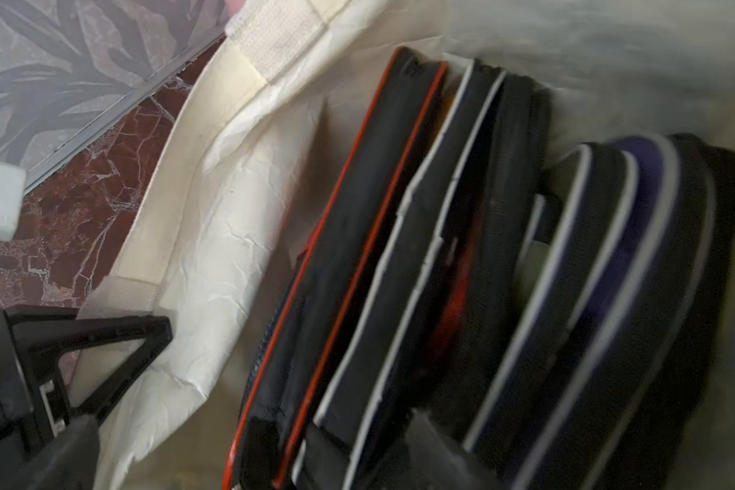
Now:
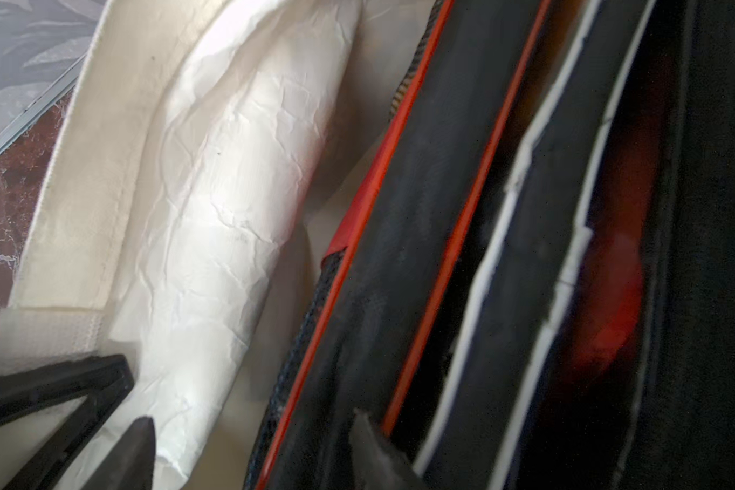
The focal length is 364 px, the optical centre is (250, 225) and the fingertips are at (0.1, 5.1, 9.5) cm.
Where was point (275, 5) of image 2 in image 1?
[269, 110]
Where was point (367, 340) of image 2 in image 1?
[321, 292]
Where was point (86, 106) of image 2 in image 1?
[166, 160]
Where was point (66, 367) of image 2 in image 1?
[135, 318]
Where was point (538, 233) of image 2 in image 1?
[412, 238]
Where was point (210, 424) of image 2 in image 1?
[221, 364]
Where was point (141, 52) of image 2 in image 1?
[194, 133]
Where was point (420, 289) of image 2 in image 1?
[349, 266]
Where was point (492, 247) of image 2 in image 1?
[388, 245]
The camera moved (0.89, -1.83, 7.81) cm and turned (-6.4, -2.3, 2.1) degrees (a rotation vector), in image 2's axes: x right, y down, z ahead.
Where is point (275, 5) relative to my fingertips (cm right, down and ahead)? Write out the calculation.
Same point in image 1: (269, 110)
Lens distortion: small
Corrected for the turn = (269, 110) rotated by (6.4, 2.3, -2.1) degrees = (280, 62)
Shift in y = 62 - 5 = 57 px
Pixels from centre = 62 - 225 = -163 px
Depth = (focal length * move down - pixels from centre * move ahead) / shift = (364 * (-1.83) - (-163) * 7.81) / 57 = (-666.12 - (-1273.03)) / 57 = 606.91 / 57 = 10.6 cm
Right of the camera: about 0.7 cm
Down from the camera: about -6.0 cm
Offset = (right, down, depth) - fingertips = (0.7, -6.0, 10.6) - (0.1, 5.1, 9.5) = (0.6, -11.1, 1.1) cm
Would closing now pinch that exact spot? no
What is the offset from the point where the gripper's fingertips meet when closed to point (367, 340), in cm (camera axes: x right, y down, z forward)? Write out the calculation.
Same point in image 1: (321, 292)
Lens distortion: small
Corrected for the turn = (321, 292) rotated by (6.4, 2.3, -2.1) degrees = (337, 248)
Shift in y = 248 - 340 = -92 px
Pixels from centre = 248 - 225 = 23 px
Depth = (focal length * move down - pixels from centre * move ahead) / shift = (364 * (-1.83) - 23 * 7.81) / (-92) = (-666.12 - 179.63) / (-92) = -845.75 / (-92) = 9.2 cm
Right of the camera: about 3.0 cm
Down from the camera: about 2.7 cm
Offset = (right, down, depth) - fingertips = (3.0, 2.7, 9.2) - (0.1, 5.1, 9.5) = (2.9, -2.4, -0.3) cm
Would closing now pinch that exact spot? no
